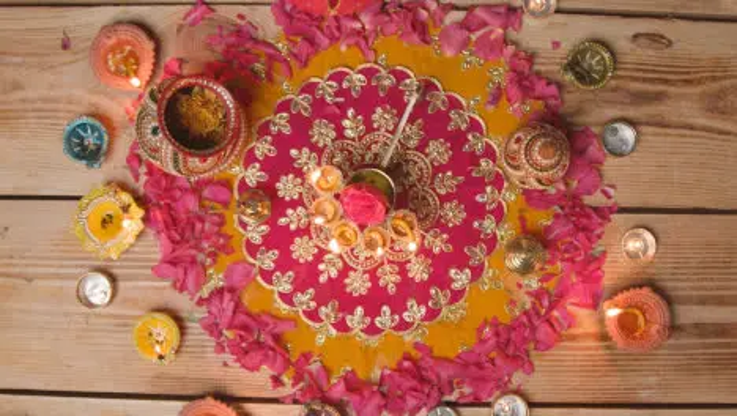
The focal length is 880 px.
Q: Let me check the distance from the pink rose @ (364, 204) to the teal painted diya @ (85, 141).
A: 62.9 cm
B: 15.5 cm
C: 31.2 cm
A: C: 31.2 cm
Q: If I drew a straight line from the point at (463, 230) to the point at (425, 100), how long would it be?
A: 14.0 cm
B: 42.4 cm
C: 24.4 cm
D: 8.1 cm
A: A: 14.0 cm
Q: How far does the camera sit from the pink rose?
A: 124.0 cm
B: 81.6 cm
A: B: 81.6 cm
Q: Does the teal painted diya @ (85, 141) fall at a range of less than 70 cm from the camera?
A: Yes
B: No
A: B: No
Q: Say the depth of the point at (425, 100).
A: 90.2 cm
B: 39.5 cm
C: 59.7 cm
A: A: 90.2 cm
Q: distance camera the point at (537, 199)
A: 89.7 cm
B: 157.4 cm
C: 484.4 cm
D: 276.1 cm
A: A: 89.7 cm
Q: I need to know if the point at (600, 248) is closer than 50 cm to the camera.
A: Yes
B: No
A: B: No
